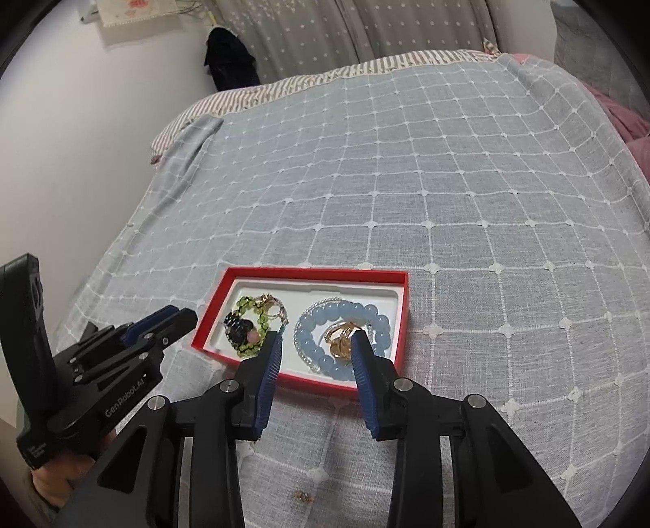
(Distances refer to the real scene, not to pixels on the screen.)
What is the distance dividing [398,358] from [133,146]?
6.726 feet

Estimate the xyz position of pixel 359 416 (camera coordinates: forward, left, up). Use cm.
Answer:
(17.3, -3.3, -11.3)

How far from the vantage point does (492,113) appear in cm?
36.2

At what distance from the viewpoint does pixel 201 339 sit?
21.2cm

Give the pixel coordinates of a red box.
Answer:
(400, 325)

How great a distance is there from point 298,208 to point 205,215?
0.794 ft

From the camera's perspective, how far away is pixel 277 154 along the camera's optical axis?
0.598 meters

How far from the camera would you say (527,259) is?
7.75 inches

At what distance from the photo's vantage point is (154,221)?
609mm

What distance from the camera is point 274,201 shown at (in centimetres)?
42.5

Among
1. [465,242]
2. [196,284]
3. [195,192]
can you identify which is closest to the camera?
[465,242]

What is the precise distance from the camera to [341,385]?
14.3 centimetres

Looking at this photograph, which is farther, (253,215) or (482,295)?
(253,215)

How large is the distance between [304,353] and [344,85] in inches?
29.52

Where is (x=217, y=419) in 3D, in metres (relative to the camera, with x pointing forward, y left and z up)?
(0.061, 0.030, -0.043)

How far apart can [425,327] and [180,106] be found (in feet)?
7.874

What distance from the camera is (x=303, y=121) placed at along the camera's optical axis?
63.1 cm

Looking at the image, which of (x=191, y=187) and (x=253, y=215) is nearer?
(x=253, y=215)
